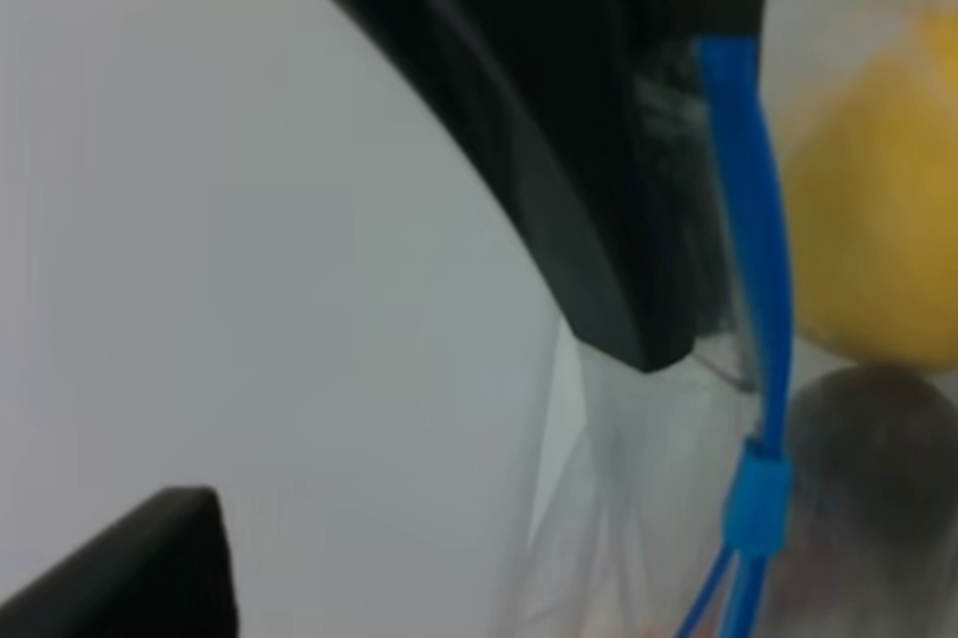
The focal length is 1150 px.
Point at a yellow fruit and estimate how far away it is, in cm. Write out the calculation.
Location: (932, 200)
Opposite edges: (911, 366), (917, 8)
Span in the image = √((917 − 911)² + (366 − 8)²) = 358 px
True span ≈ 7.1 cm
Distance = focal length × true span / span in the image = 1150 × 7.1 / 358 = 22.8 cm
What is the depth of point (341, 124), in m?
0.442
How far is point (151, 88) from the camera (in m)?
0.420
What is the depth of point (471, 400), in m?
0.469
